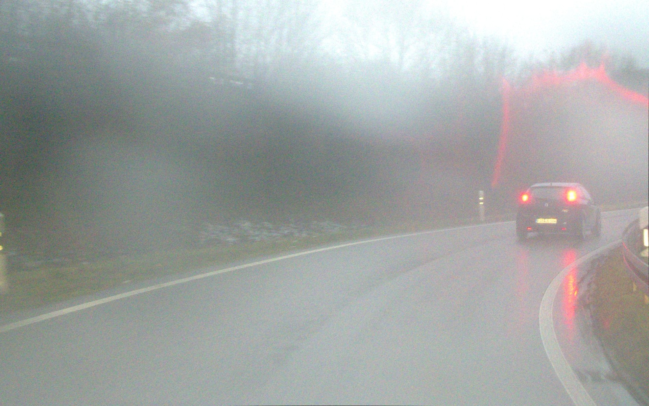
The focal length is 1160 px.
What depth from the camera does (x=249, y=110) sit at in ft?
116

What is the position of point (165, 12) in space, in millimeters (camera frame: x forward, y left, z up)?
(31002, 4202, 4947)

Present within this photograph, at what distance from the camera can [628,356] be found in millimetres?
10005

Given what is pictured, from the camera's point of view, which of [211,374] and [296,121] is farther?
[296,121]

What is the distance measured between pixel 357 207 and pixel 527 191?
615 inches

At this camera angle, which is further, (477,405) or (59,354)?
(59,354)

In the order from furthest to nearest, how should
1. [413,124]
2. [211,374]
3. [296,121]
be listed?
[413,124]
[296,121]
[211,374]

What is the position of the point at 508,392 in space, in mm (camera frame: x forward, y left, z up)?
(8456, -1358, -1407)

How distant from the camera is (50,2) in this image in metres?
28.7

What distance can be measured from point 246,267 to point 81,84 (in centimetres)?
1135

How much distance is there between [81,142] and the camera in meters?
28.1

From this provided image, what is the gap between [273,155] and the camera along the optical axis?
39027 millimetres

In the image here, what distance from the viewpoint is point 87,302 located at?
13.1m

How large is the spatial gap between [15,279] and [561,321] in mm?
6468

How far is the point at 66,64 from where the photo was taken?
28137 mm

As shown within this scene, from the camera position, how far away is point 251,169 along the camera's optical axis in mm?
36039

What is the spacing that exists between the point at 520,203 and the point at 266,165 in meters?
10.6

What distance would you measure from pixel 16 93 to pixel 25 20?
13.1 feet

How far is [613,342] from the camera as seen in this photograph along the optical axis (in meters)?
11.1

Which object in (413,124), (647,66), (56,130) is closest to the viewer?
(647,66)

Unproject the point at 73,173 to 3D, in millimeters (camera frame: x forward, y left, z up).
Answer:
(28062, 6023, 606)

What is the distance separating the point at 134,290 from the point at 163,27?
16137 mm

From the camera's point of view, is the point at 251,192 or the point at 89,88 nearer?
the point at 89,88
